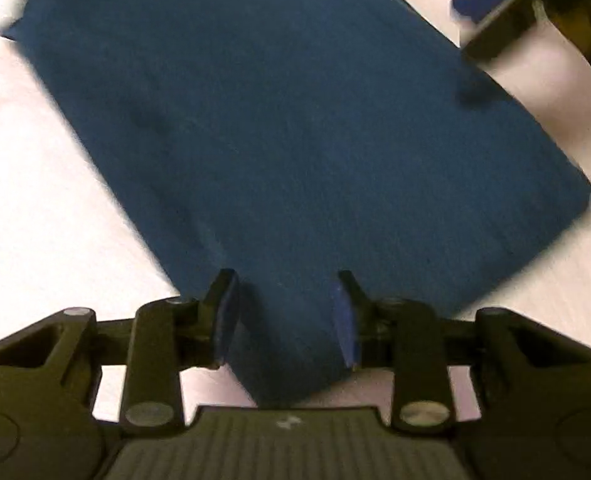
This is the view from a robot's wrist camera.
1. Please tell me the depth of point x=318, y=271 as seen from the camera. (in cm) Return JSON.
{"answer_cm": 19.8}
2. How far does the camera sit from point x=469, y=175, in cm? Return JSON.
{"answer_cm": 20.5}
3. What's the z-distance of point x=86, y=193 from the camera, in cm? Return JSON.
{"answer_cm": 22.6}
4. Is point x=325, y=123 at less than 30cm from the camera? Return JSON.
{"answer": true}
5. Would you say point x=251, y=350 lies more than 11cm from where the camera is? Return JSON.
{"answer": true}
